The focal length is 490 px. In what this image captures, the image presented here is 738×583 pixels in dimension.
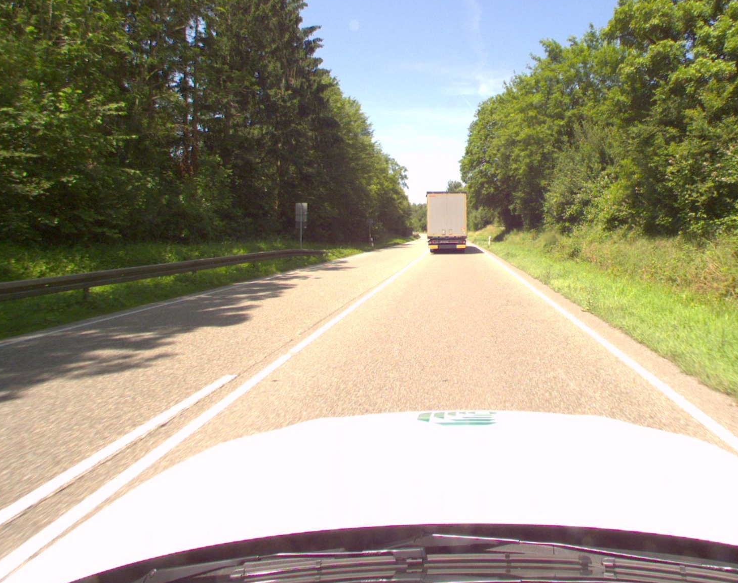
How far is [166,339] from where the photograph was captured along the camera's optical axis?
797cm

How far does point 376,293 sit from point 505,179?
152 ft

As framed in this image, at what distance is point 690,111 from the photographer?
461 inches

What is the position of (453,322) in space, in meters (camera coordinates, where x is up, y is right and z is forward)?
(-0.51, 1.44, 8.11)

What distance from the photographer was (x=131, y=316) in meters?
10.4

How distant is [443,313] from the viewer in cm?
910

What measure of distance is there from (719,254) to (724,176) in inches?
106

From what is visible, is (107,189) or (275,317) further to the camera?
(107,189)

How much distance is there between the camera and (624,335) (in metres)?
6.63

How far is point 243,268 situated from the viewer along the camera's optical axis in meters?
18.1

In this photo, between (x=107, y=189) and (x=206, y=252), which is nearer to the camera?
(x=107, y=189)

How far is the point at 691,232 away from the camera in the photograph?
12.7 meters

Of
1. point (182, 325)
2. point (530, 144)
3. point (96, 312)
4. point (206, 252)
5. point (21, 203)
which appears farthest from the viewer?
point (530, 144)

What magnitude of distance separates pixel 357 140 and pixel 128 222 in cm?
2717

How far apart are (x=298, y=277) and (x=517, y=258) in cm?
1089

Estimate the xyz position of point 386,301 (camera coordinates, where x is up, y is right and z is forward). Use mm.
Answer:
(-200, 460, 10977)

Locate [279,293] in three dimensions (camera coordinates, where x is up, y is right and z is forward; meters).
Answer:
(0.01, -2.13, 13.12)

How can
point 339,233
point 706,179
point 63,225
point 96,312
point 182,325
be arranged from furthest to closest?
point 339,233 > point 63,225 > point 706,179 > point 96,312 > point 182,325

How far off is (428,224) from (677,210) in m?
16.8

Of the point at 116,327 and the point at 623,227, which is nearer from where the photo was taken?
the point at 116,327

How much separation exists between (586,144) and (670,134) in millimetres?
14794

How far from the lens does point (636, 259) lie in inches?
579

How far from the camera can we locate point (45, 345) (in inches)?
311
